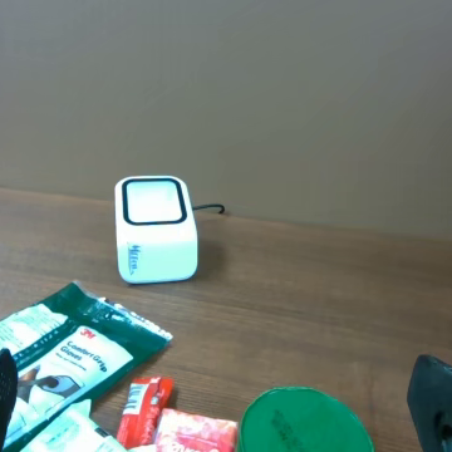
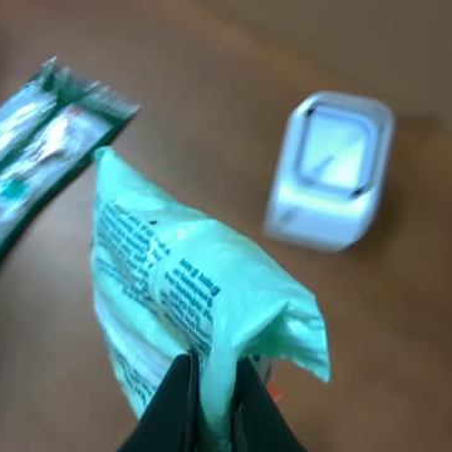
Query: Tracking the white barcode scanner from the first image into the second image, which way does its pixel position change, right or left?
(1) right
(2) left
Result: 1
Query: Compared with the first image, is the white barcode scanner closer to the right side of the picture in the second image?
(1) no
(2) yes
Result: 2
